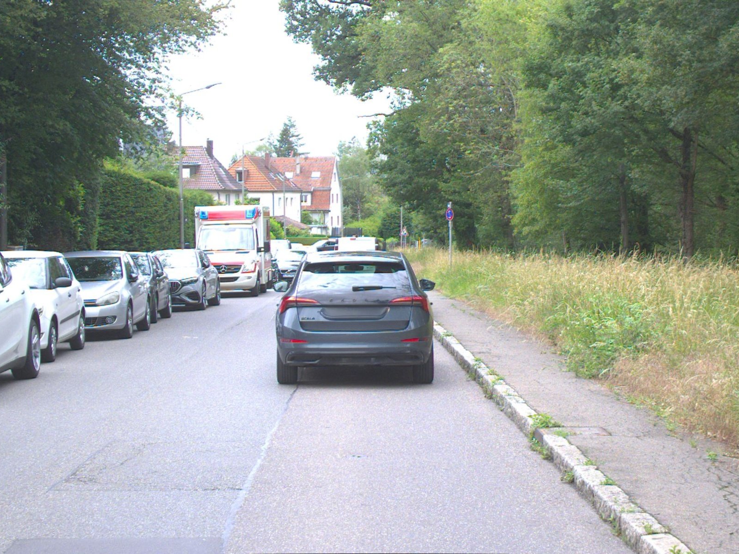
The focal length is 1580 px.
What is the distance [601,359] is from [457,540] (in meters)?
8.68

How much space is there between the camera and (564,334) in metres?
22.1

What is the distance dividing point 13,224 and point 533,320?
13857mm

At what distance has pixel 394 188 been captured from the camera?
255 feet

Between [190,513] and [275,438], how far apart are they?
3.40 metres

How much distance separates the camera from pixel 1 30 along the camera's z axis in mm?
27578

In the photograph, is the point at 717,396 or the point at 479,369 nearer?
the point at 717,396

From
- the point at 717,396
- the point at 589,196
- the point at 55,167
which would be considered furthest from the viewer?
the point at 589,196

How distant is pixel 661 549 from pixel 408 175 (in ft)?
227

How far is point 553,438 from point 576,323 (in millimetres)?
10117

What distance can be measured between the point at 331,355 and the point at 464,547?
8.17 metres

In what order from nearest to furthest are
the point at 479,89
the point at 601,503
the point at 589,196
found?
the point at 601,503, the point at 589,196, the point at 479,89

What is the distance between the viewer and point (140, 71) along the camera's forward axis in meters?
38.2

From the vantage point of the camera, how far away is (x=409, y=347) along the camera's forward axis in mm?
16114

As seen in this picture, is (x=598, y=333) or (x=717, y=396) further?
(x=598, y=333)

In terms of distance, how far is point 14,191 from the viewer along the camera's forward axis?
31872 millimetres

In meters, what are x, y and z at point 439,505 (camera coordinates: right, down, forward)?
(0.42, 1.34, 9.33)

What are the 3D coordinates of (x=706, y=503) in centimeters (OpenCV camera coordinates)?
(187, 125, 876)

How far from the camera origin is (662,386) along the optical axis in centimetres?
1403

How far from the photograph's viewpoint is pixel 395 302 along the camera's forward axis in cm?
1562

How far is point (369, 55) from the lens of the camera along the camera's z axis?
77.4 metres

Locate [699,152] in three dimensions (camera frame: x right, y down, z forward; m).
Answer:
(6.86, -2.58, 32.89)

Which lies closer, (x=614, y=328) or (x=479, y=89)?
(x=614, y=328)
